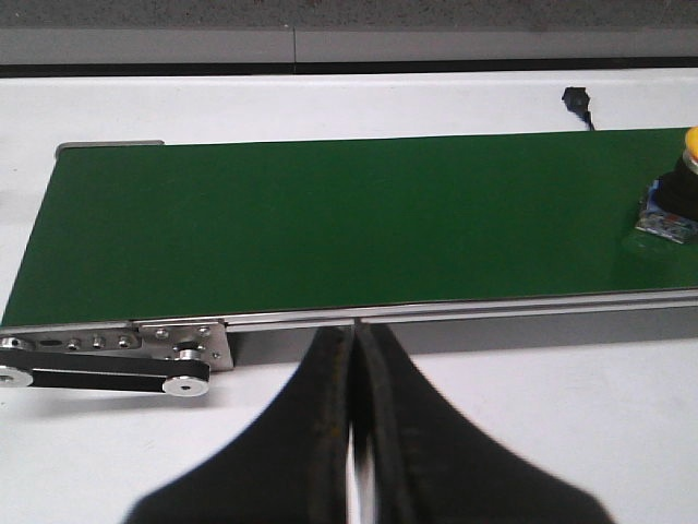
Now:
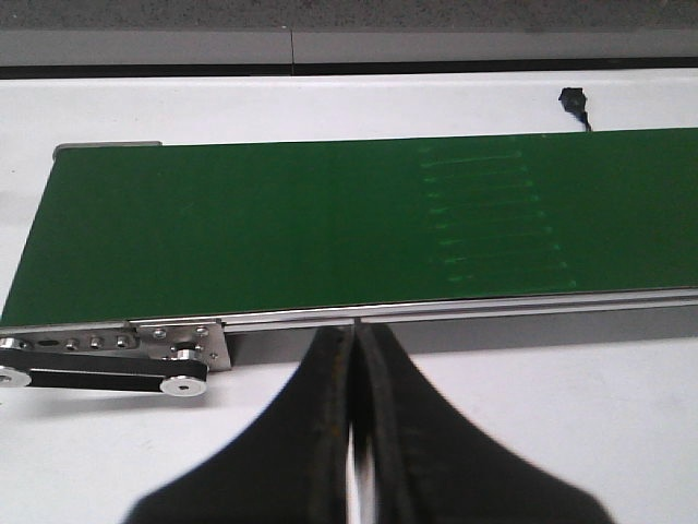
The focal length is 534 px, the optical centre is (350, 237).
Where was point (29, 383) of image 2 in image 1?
[31, 383]
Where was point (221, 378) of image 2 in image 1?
[223, 378]
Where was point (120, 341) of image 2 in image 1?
[122, 341]
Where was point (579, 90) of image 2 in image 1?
[582, 89]
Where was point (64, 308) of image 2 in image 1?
[66, 308]
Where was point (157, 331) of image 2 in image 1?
[159, 331]
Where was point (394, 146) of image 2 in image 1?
[396, 146]
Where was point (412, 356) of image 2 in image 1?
[413, 356]
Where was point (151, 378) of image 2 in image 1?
[153, 378]
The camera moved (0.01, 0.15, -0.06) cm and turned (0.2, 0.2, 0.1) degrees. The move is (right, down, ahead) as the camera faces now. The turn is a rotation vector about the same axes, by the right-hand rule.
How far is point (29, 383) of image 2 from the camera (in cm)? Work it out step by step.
In image 1: (31, 383)
Lens distortion: small
Without the rotation = (31, 383) rotated by (-0.2, -0.2, -0.1) degrees = (28, 386)
Parallax in y = 386 - 383 = 3 px, too small to triangulate
Depth by eye: about 31.7 cm
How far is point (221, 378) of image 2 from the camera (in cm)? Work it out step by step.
In image 1: (223, 378)
Lens distortion: small
Without the rotation = (223, 378) rotated by (-0.2, -0.2, -0.1) degrees = (221, 380)
Parallax in y = 380 - 378 = 2 px, too small to triangulate
Depth by eye: about 37.1 cm
